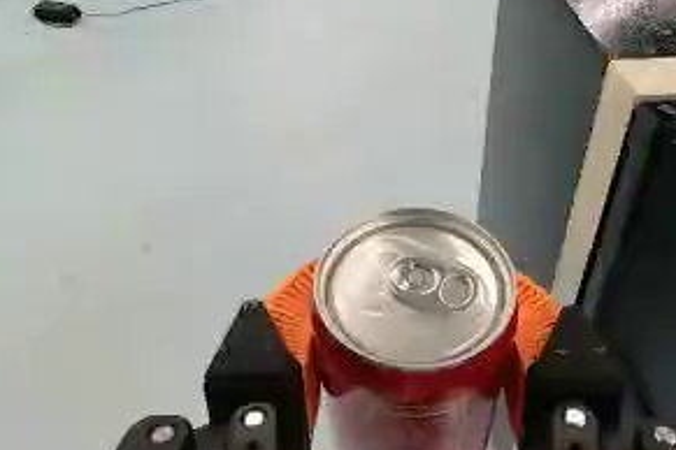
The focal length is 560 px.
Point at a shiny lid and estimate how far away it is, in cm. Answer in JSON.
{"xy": [414, 286], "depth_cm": 16.9}
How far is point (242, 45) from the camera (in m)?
2.104
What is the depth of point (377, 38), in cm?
216.6
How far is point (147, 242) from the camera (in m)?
1.315
